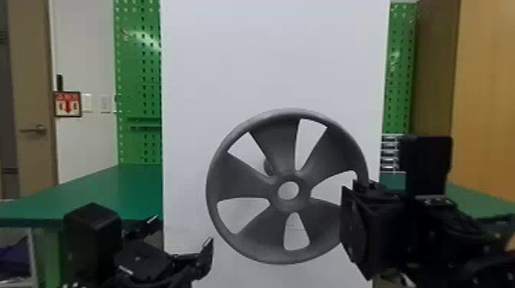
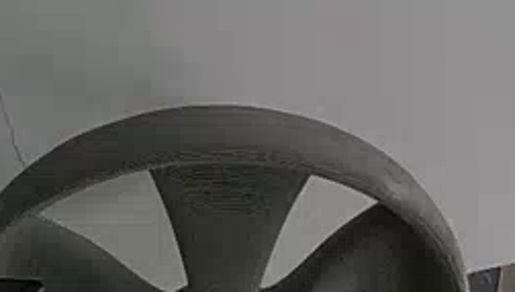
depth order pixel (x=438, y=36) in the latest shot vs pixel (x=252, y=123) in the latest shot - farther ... Pixel (x=438, y=36) in the latest shot.
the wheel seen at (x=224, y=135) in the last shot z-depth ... 7.2 inches.
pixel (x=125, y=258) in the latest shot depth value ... 21.4 inches.
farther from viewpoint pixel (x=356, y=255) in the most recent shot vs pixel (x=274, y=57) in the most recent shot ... Pixel (x=274, y=57) in the most recent shot.
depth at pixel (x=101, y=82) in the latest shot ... 17.3 inches.
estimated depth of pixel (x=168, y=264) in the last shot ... 21.9 inches.
